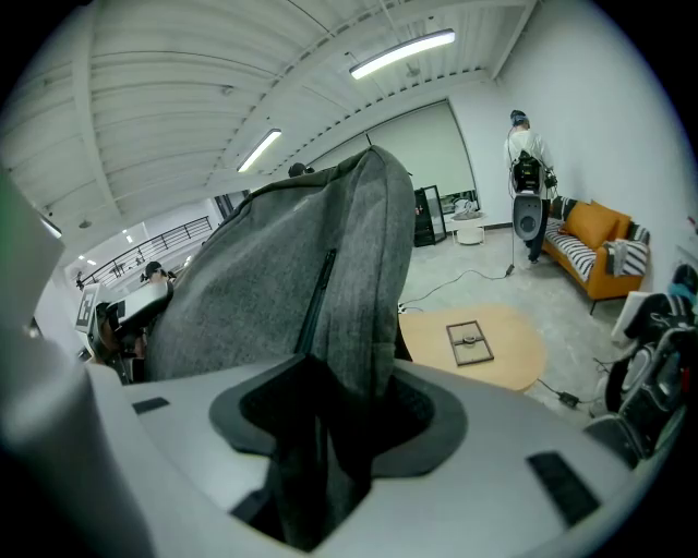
Query: Note to self: check how much farther pixel 429,230 is from the camera than pixel 426,308. Use feet. Round it. Digits only.
Result: 4
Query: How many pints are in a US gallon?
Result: 8 pints
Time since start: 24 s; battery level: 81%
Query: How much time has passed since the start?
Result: 24 s
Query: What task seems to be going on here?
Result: The gripper seems to be handling a grey fabric bag.
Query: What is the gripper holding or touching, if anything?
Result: A grey fabric bag
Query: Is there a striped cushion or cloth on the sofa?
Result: Yes, black and white striped
